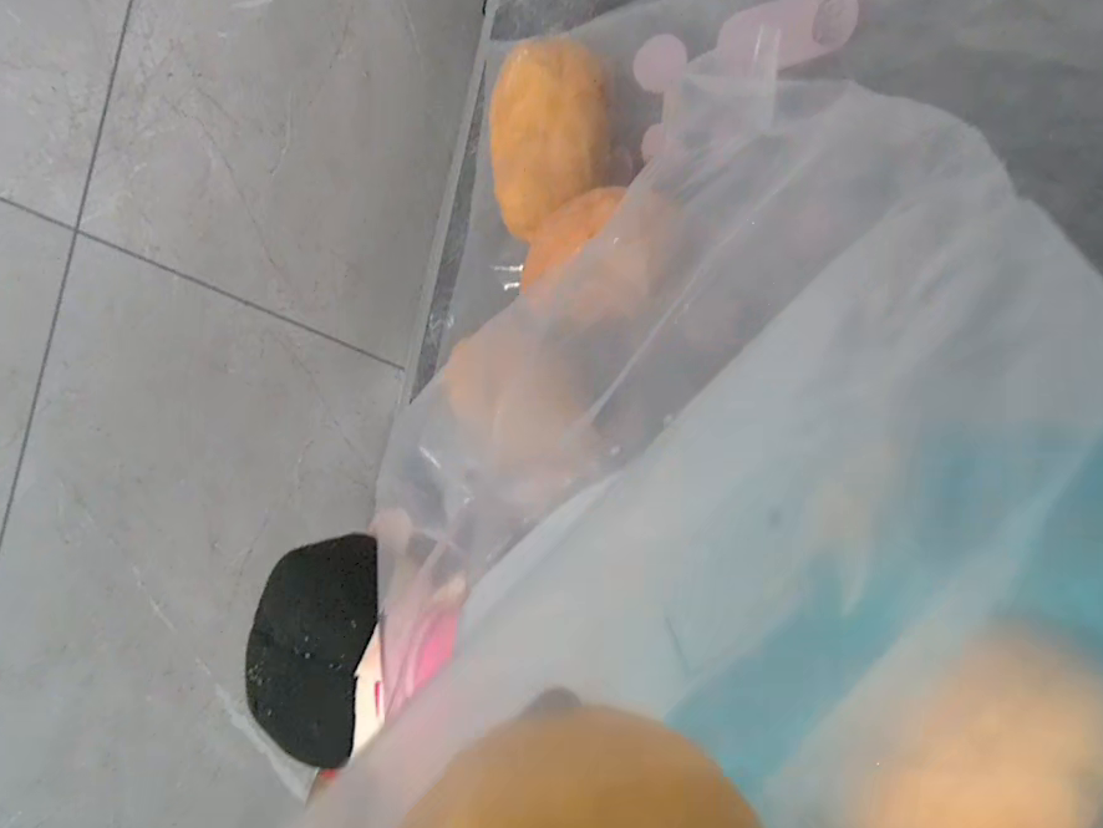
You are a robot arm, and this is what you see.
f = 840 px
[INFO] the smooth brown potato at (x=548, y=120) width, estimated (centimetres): 6
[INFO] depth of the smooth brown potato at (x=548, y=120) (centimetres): 40
